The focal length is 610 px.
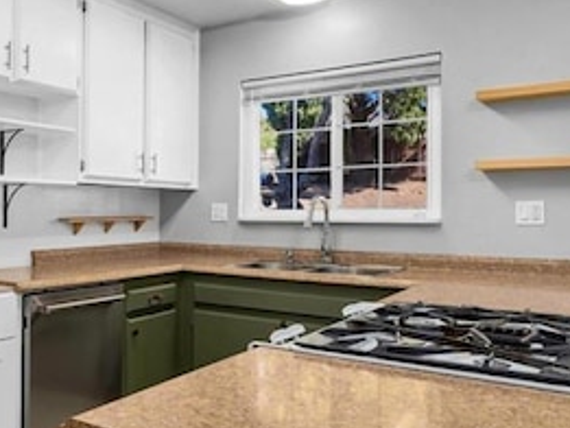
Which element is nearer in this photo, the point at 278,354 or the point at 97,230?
the point at 278,354

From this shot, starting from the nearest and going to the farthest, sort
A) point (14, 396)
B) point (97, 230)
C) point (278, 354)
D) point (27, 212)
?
point (278, 354)
point (14, 396)
point (27, 212)
point (97, 230)

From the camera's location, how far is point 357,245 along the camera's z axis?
11.9 feet

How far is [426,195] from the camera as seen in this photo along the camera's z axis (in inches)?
139

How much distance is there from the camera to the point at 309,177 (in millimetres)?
3849

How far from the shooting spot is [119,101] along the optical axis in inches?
129

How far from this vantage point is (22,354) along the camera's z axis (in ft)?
7.78

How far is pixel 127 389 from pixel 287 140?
1830mm

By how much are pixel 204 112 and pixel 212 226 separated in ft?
2.48

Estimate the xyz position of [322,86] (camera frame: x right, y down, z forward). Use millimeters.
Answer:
(185, -758, 3765)

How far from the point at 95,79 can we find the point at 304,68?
1.28 meters

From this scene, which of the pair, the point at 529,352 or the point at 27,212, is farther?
the point at 27,212

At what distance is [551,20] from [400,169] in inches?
38.3

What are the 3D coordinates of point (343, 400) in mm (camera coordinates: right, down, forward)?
(81, 288, 990)

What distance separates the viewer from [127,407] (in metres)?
0.91

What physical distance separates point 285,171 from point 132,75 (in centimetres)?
113

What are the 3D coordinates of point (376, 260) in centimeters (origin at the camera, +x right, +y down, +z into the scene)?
(46, 26, 355)

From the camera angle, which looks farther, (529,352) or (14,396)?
(14,396)

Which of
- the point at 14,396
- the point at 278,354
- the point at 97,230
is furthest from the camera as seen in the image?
the point at 97,230

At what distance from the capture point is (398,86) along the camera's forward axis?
359 cm

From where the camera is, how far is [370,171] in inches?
146

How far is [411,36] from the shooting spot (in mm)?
3475

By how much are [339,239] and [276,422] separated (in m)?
2.81
